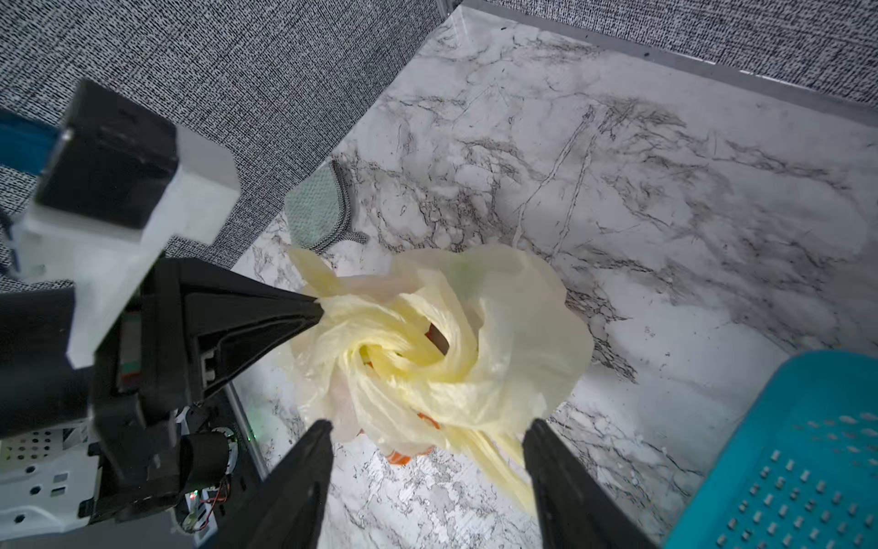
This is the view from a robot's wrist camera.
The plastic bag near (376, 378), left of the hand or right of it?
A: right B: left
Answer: B
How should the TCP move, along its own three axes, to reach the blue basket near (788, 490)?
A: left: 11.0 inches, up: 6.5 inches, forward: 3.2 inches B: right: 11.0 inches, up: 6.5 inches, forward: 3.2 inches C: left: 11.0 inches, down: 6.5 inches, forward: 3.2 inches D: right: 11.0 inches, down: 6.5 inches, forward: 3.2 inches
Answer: D
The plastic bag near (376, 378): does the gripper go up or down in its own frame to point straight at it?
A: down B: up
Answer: A
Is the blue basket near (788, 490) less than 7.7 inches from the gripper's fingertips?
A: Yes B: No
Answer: B
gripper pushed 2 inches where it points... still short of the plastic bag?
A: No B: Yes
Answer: B
